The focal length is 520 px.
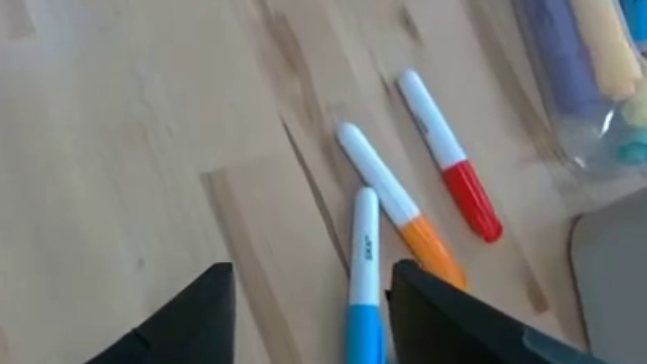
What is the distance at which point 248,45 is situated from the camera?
23.7 centimetres

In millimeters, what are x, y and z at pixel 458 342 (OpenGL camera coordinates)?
(20, -25, -81)

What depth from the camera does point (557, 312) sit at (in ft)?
0.810

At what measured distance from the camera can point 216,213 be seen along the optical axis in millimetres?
210

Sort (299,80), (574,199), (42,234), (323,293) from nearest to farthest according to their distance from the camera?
(42,234), (323,293), (299,80), (574,199)

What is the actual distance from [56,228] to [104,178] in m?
0.026

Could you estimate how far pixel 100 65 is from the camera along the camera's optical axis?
21.2 cm

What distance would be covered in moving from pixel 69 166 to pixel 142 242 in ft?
0.137

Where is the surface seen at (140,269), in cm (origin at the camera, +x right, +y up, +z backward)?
(-7.1, -3.4, -19.3)

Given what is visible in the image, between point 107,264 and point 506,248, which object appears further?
point 506,248

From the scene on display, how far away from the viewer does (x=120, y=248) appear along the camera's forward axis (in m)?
0.193

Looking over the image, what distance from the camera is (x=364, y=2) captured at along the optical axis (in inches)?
10.45

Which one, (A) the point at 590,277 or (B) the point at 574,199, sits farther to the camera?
(B) the point at 574,199

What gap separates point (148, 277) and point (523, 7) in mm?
236

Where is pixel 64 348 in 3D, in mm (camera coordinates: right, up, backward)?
(-94, -60, -177)

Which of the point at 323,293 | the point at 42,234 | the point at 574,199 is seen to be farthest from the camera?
the point at 574,199

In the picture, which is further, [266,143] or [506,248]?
[506,248]

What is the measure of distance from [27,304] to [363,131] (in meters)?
0.156

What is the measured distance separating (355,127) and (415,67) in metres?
0.053

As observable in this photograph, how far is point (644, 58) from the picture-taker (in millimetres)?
265

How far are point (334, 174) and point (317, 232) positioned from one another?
28 millimetres

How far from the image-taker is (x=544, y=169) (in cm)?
26.9

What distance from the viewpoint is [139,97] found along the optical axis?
213 mm
